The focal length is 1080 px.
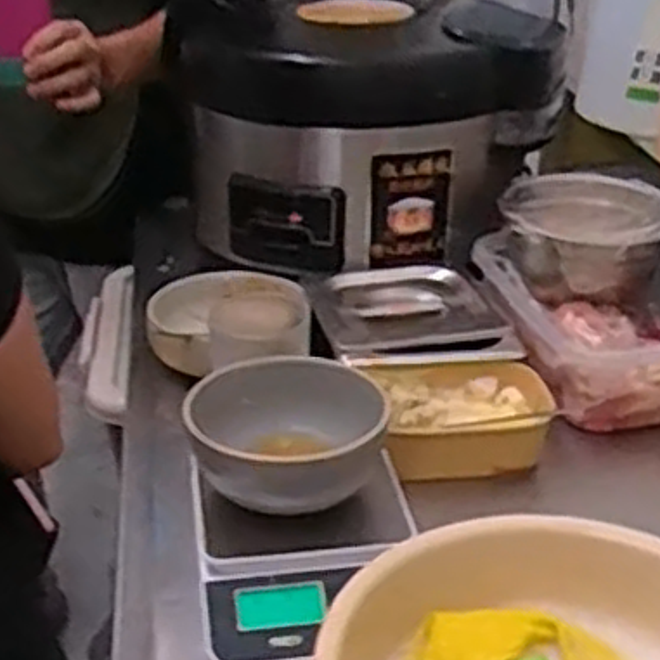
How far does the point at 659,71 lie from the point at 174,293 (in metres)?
0.56

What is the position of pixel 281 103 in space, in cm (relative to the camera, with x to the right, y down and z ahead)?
(-6.0, -27.5, 134.4)

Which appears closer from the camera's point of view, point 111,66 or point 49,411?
point 49,411

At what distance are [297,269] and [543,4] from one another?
1.16 meters

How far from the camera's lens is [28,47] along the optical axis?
3.826 feet

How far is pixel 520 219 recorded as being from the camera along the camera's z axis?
1078mm

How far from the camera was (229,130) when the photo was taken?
1175mm

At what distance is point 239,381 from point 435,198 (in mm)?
386

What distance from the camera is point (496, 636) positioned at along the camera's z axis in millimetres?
673

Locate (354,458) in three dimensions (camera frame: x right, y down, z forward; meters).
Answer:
(0.017, 0.091, 0.760)

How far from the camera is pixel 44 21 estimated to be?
3.916 ft

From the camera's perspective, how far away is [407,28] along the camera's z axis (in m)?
1.29

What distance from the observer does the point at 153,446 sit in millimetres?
977

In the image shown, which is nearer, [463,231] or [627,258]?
[627,258]

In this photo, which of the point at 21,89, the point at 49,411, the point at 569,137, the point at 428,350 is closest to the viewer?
the point at 49,411

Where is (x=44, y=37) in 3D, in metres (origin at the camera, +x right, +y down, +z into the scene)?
(-0.301, -0.306, 1.153)

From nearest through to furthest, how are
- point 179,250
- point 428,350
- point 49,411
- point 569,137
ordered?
point 49,411 < point 428,350 < point 179,250 < point 569,137

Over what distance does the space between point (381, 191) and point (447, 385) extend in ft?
0.75

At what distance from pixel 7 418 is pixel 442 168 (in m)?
0.55

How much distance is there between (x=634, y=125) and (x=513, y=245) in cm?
25.0

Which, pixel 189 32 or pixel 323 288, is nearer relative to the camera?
pixel 323 288

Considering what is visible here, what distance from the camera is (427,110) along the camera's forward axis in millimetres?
1220

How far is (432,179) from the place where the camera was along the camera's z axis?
1.11 metres
